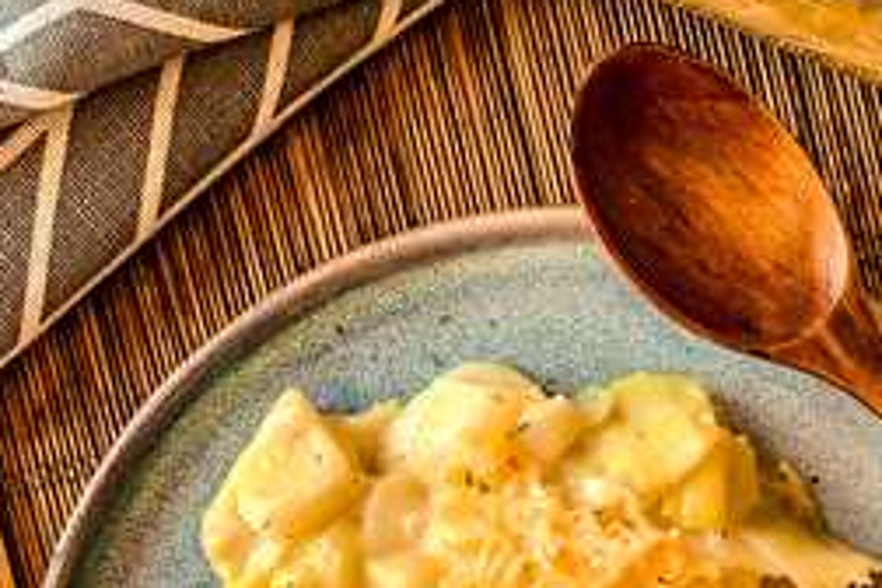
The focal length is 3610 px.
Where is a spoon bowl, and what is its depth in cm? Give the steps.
Position in the image: (705, 201)
Edges: (596, 68), (813, 330)
Size in the image = √((813 - 596)² + (330 - 68)²) = 340 px
Actual size ≈ 6.4 cm
Distance = focal length · actual size / size in the image = 3610 · 6.4 / 340 = 68.0 cm
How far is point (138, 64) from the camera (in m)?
0.705
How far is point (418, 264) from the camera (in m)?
0.707
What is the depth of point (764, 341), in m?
0.675
